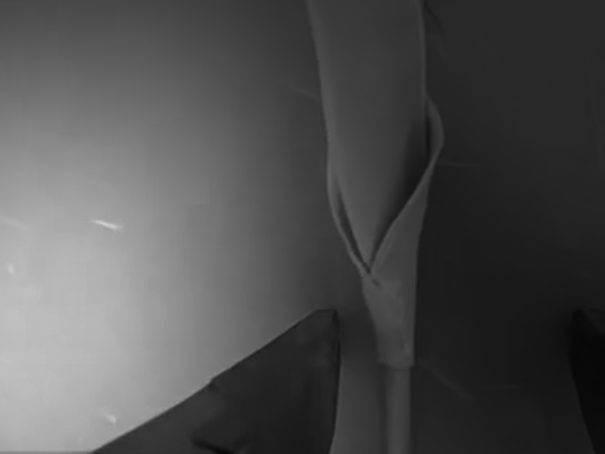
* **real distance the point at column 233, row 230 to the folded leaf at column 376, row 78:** 4.1 cm
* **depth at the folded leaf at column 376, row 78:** 9.5 cm
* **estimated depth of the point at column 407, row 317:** 10.5 cm
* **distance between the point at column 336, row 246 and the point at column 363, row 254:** 1.3 cm
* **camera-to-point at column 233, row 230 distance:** 11.5 cm
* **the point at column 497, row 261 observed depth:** 10.6 cm
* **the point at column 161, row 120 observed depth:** 11.6 cm
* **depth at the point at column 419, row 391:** 11.2 cm
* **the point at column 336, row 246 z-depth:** 11.2 cm
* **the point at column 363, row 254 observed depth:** 9.9 cm
